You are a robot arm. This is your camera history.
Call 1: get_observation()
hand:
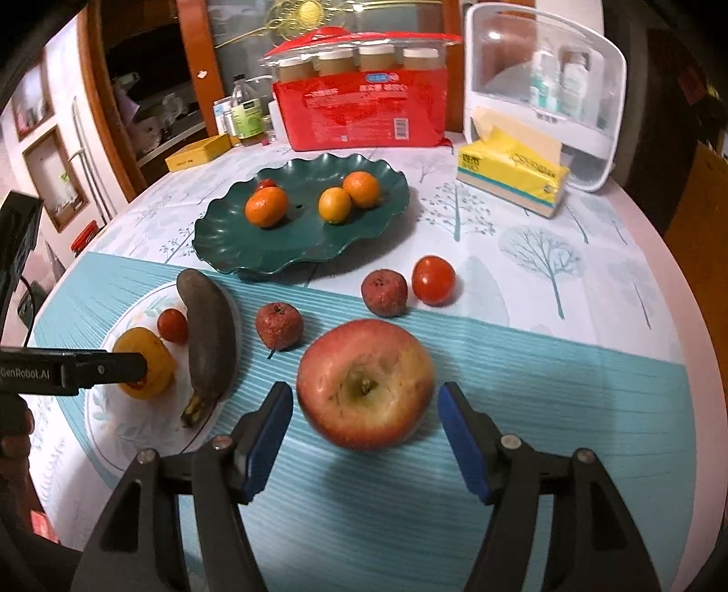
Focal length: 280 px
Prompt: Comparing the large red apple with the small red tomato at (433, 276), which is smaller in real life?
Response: The small red tomato.

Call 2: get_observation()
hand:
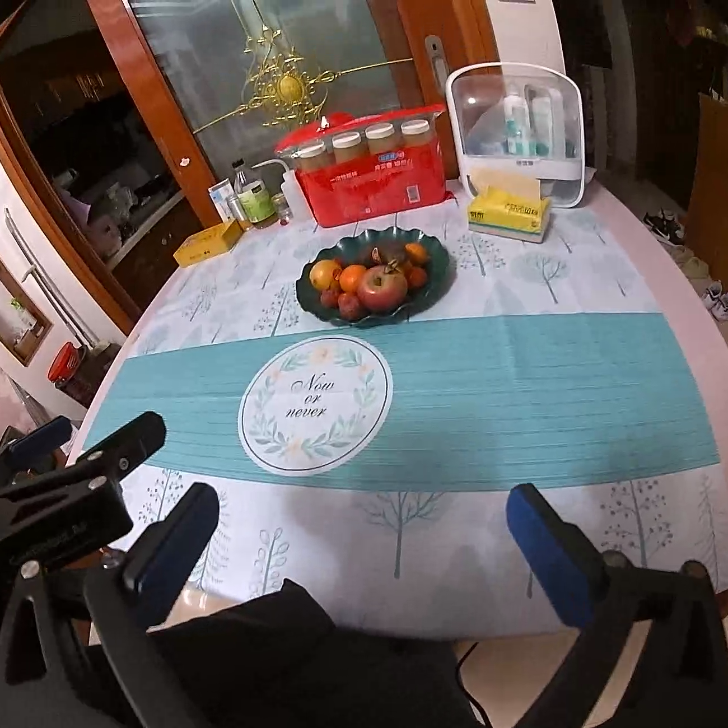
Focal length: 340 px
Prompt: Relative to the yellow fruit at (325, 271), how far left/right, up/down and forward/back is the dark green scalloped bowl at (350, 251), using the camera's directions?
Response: Right 3.3 cm, up 6.7 cm, forward 8.2 cm.

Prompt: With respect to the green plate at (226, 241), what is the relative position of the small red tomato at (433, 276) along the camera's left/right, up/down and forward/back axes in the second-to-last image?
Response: Right 19.2 cm, down 5.1 cm, back 7.9 cm.

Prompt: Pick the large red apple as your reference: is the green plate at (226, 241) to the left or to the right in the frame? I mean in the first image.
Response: Left.

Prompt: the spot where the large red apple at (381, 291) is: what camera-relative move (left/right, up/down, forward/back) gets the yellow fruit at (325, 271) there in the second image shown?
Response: Right 7.9 cm, down 5.2 cm, back 7.0 cm.

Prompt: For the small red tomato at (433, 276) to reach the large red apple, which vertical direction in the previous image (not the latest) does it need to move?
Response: Down.

